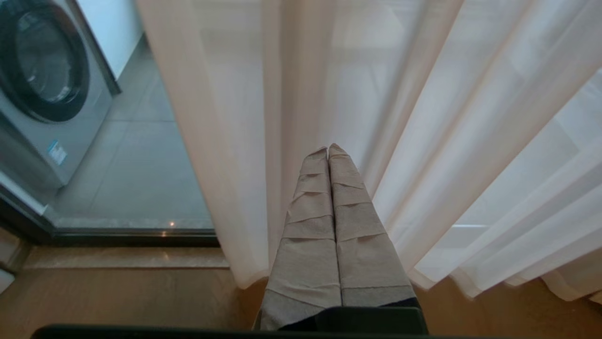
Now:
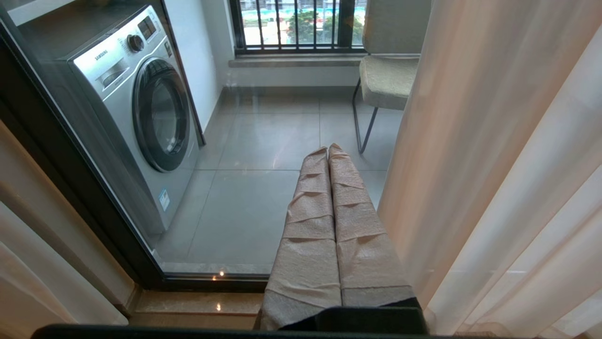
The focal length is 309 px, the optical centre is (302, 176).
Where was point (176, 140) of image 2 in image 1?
[70, 87]
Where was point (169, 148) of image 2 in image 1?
[60, 96]
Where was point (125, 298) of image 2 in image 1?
[7, 255]
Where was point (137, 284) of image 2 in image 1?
[23, 241]
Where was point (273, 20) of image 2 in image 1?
out of view
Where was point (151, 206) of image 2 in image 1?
[36, 160]
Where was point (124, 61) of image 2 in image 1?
out of view
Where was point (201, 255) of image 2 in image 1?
[103, 210]
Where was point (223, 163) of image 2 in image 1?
[139, 114]
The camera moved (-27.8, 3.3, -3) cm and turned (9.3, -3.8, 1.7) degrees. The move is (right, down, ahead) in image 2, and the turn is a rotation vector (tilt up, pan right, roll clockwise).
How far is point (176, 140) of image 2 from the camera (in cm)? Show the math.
Same point in image 1: (70, 87)
Lens distortion: small
Without the rotation = (70, 87) rotated by (-9.3, 3.8, -1.7) degrees = (105, 148)
Parallax in x = 105 - 176 = -71 px
Pixels from centre = 105 - 302 = -197 px
Depth = (focal length · move right - pixels from centre · move ahead) / parallax = (309 · (-27.8) - (-197) · (-3)) / (-71) = (-8590.2 - 591) / (-71) = -9181.2 / (-71) = 129.3 cm
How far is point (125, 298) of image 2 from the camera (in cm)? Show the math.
Same point in image 1: (7, 255)
Lens distortion: small
Without the rotation = (7, 255) rotated by (-9.3, 3.8, -1.7) degrees = (32, 313)
Parallax in x = 32 - 125 = -93 px
Pixels from centre = 32 - 302 = -270 px
Depth = (focal length · move right - pixels from centre · move ahead) / parallax = (309 · (-27.8) - (-270) · (-3)) / (-93) = (-8590.2 - 810) / (-93) = -9400.2 / (-93) = 101.1 cm
